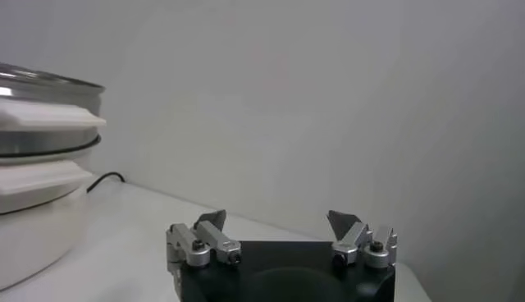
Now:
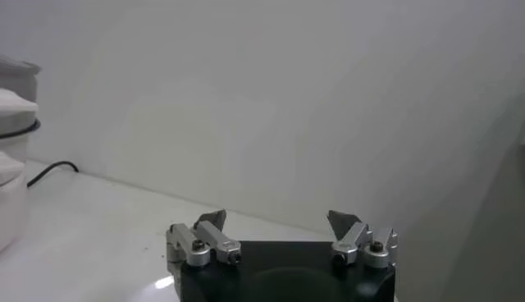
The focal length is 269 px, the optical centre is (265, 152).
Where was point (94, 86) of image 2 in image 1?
[142, 102]
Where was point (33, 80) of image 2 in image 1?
[97, 98]
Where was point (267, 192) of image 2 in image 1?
[305, 205]
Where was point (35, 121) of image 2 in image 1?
[97, 136]
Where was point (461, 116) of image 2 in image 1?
[515, 128]
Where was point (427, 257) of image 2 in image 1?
[480, 280]
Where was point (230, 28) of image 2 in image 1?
[269, 45]
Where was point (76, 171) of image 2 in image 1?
[123, 181]
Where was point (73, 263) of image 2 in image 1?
[125, 269]
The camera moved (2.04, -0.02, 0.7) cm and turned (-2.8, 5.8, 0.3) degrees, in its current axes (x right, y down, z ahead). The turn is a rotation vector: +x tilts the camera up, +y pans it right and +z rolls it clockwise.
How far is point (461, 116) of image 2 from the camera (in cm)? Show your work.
In image 1: (515, 128)
Lens distortion: small
With the camera's turn undone = (515, 128) rotated by (2.8, -5.8, -0.3) degrees = (469, 116)
Parallax in x = 469 - 461 = 8 px, too small to triangulate
Depth ≈ 48.1 cm
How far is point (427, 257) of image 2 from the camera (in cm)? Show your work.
In image 1: (480, 280)
Lens distortion: small
With the camera's turn undone = (480, 280) rotated by (2.8, -5.8, -0.3) degrees = (435, 255)
Parallax in x = 435 - 427 = 8 px, too small to triangulate
Depth ≈ 53.2 cm
